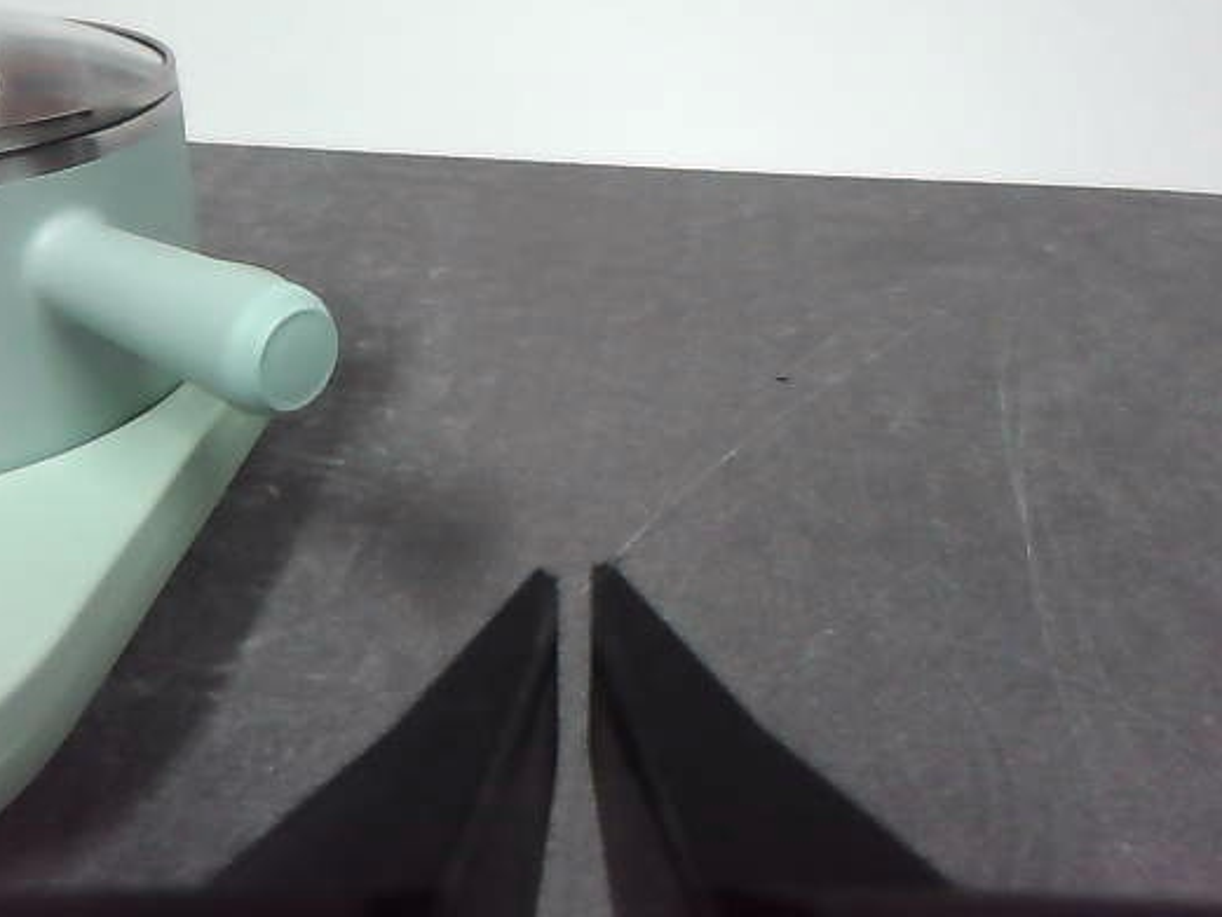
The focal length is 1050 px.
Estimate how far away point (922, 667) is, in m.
0.311
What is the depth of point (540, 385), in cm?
45.1
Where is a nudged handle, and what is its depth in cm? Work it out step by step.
Position in the image: (226, 324)
Endpoints: (155, 361), (206, 258)
Size in the image = √((206 - 155)² + (361 - 258)²) = 115 px
Actual size ≈ 2.7 cm
Distance = focal length · actual size / size in the image = 1050 · 2.7 / 115 = 24.7 cm
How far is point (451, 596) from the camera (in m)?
0.331
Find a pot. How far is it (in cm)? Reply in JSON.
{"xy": [12, 289], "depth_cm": 26.9}
